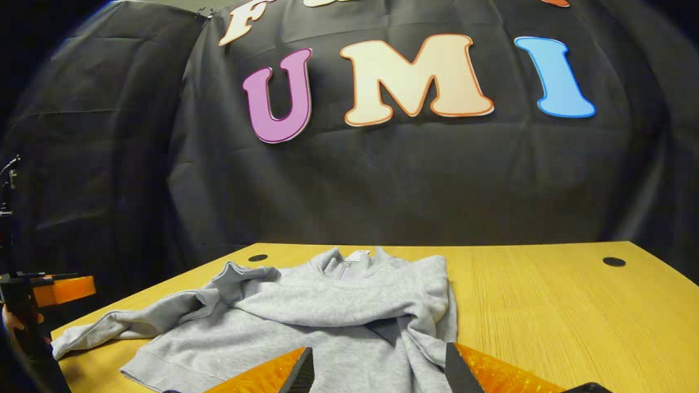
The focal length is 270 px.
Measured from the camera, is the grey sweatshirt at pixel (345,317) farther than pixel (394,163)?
Nope
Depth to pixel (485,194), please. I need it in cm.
61.3 cm
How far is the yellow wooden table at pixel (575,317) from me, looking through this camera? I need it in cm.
21.5 cm
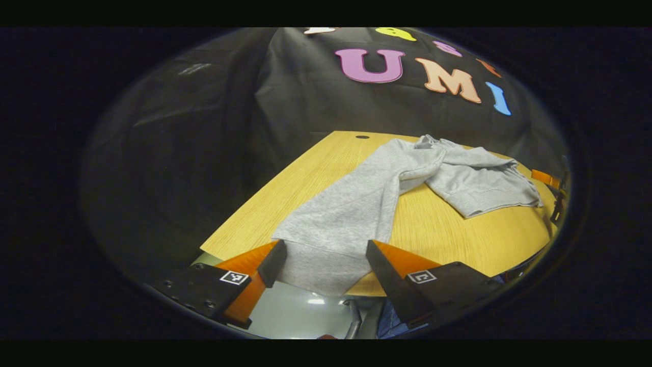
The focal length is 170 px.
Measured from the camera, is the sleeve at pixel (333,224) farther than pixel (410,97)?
Nope
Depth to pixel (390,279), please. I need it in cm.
8.2 cm
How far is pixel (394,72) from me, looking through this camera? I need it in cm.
54.5 cm
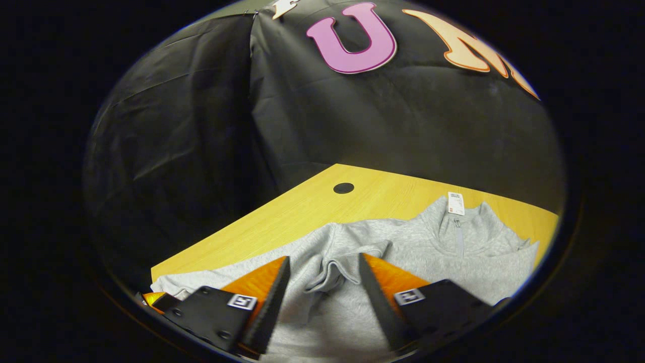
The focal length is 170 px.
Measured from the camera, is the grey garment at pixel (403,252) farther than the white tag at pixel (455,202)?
Nope
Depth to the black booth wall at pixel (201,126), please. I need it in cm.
60.1 cm
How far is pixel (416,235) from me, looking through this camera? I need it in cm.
21.3 cm
